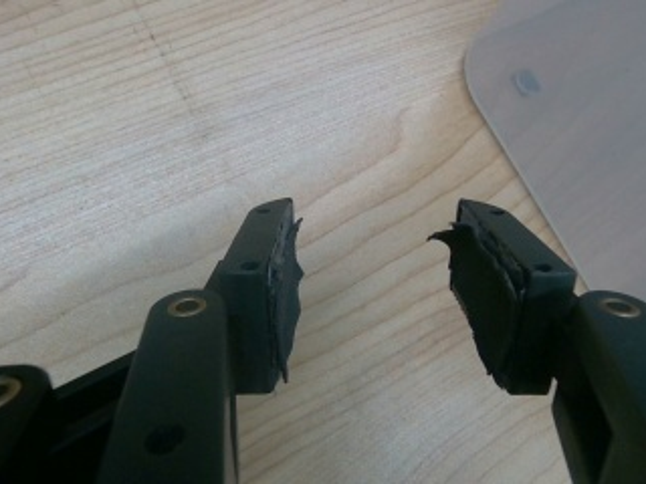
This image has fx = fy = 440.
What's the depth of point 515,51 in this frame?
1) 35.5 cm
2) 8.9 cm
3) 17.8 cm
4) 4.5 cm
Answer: 3
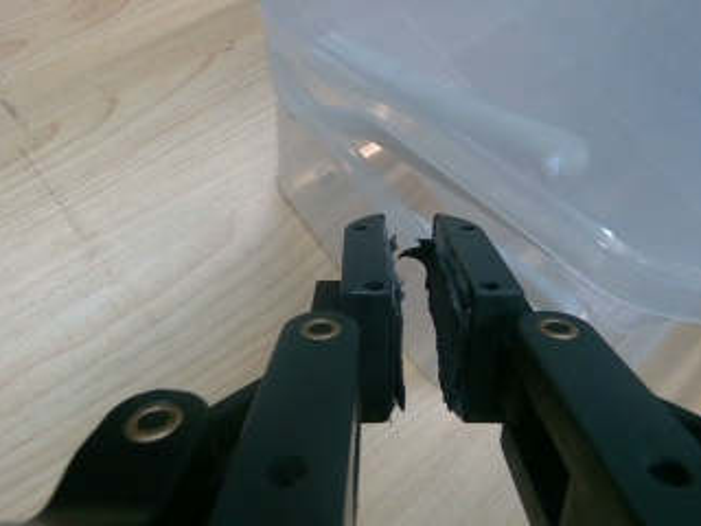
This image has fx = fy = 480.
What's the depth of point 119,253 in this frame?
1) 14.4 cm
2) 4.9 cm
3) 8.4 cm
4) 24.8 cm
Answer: 4
